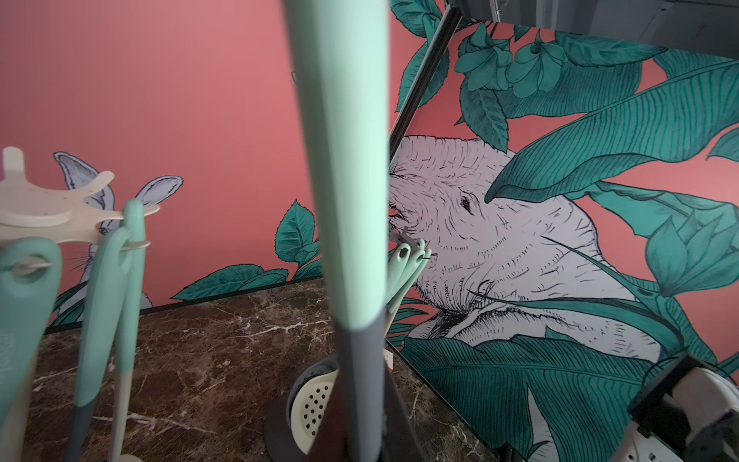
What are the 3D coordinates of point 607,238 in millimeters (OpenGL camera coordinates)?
(568, -32, -600)

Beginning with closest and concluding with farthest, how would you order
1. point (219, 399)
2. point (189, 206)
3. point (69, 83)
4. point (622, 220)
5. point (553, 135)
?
point (69, 83) → point (219, 399) → point (189, 206) → point (622, 220) → point (553, 135)

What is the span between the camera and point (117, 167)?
428 mm

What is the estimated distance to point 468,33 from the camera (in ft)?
2.604

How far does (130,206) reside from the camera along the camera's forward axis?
0.144 m

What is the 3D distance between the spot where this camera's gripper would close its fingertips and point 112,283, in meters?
0.133

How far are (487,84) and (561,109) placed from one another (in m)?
0.206

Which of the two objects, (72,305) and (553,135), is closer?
(72,305)

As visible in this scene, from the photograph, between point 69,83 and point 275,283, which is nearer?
point 69,83

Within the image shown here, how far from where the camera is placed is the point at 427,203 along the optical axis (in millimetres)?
857

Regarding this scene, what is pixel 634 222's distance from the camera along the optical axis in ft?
1.889

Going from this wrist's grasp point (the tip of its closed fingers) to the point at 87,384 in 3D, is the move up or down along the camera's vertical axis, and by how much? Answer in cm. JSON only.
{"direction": "down", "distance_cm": 3.4}

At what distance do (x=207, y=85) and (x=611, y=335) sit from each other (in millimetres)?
986

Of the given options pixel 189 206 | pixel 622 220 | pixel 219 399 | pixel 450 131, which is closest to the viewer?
pixel 219 399

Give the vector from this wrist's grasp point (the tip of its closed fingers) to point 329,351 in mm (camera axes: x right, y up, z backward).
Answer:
(-90, -267, -595)

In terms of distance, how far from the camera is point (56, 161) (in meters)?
0.375

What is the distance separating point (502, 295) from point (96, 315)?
2.645 ft

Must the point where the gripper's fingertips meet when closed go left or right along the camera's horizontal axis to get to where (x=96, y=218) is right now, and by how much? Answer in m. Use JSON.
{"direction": "left", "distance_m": 0.136}

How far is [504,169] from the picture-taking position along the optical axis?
72.6 centimetres

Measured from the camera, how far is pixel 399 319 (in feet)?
2.963

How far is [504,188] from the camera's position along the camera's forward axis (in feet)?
2.380

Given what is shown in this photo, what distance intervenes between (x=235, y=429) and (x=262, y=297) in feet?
1.112

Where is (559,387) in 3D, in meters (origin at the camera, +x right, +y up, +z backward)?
(0.493, -0.384, -0.648)

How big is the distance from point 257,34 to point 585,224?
81.9 centimetres

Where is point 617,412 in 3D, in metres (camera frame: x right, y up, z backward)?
(0.579, -0.401, -0.587)

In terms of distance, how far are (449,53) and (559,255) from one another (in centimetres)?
64.8

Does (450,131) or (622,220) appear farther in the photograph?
(450,131)
